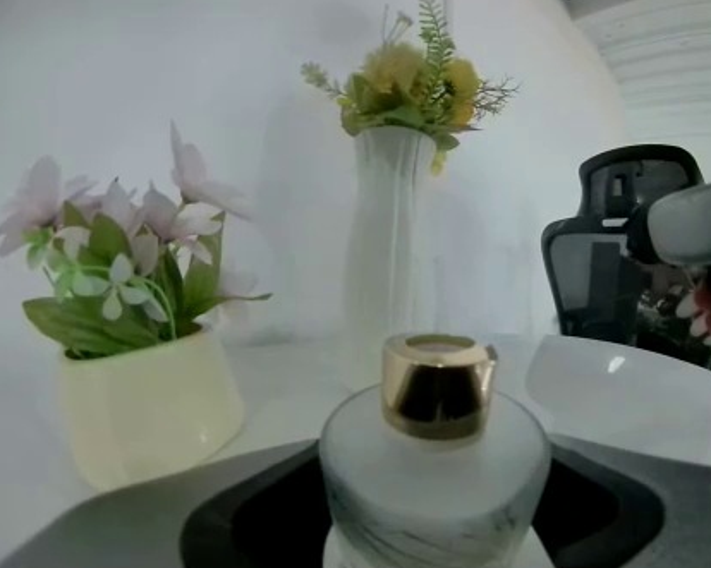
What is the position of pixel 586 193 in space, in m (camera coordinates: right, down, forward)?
(0.537, -0.248, 0.455)

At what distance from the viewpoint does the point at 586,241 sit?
44.3 centimetres

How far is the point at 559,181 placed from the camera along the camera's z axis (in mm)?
733

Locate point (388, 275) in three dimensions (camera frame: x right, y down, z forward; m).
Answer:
(0.026, -0.007, 0.207)

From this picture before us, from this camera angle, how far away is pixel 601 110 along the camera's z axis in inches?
37.78

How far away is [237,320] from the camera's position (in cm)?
39.1

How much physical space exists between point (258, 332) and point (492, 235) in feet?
1.835

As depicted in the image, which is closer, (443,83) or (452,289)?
(443,83)

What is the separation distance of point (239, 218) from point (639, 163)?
2.393ft

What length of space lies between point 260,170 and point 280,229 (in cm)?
9.2

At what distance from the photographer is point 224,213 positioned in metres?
0.371

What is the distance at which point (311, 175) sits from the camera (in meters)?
0.416

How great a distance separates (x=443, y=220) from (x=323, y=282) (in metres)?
0.284

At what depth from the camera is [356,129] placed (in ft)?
0.705

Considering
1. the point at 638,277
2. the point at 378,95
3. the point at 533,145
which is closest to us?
the point at 378,95

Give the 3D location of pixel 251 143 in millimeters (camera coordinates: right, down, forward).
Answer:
(-161, -208, 376)

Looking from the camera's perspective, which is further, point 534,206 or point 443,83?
point 534,206

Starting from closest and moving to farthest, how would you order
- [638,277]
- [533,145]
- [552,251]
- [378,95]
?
[378,95] < [638,277] < [552,251] < [533,145]

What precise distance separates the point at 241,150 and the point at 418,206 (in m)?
0.307

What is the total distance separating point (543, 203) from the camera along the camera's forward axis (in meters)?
0.686

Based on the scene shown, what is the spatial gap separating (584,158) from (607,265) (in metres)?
0.832

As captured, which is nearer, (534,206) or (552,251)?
(552,251)

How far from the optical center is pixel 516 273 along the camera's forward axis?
639 mm
